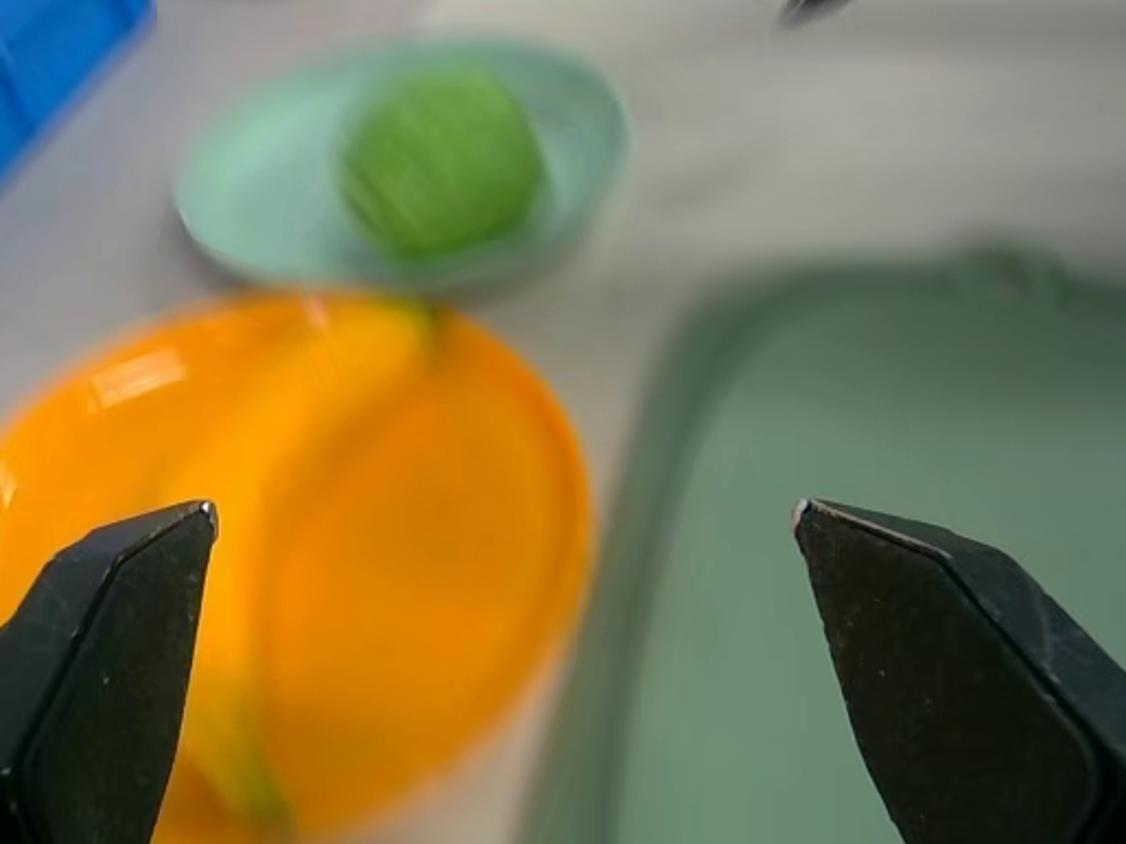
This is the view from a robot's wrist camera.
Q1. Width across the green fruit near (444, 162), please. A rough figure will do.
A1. 7 cm

